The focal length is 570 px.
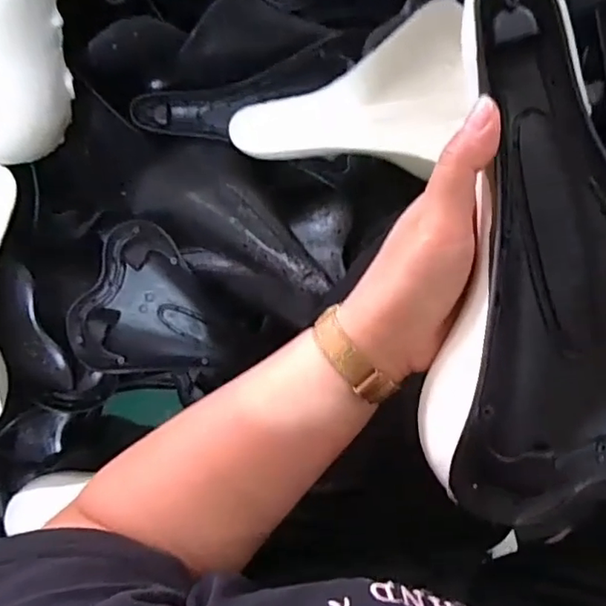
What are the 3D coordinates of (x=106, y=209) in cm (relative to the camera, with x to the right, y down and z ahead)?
(-20.6, -9.8, 64.9)

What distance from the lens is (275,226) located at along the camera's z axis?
0.580 m

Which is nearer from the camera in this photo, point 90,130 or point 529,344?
point 529,344

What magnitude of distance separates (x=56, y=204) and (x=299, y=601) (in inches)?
19.65

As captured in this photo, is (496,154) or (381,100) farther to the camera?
(381,100)

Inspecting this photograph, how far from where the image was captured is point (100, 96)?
59.4 centimetres

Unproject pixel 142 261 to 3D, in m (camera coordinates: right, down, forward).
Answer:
(-0.159, -0.039, 0.604)

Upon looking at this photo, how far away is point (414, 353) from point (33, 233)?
1.503ft

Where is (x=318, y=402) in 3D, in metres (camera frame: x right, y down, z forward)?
(0.009, 0.050, 0.281)

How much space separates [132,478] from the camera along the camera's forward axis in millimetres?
303

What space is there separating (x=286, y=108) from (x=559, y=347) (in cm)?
39.7

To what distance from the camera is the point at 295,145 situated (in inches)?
22.76

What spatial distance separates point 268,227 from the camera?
580 mm

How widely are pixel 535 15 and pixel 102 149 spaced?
0.464 metres

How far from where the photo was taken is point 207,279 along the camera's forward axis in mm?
616

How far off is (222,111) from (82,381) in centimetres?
32.4

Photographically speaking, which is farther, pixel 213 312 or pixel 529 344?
pixel 213 312

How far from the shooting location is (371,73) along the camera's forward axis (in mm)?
558

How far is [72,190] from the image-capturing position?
24.18 inches

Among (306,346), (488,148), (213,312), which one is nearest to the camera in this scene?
(488,148)

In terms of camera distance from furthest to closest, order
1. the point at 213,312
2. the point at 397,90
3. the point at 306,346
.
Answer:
the point at 213,312 > the point at 397,90 > the point at 306,346

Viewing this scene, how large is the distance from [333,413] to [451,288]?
85mm

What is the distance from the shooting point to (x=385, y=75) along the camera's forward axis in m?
0.554
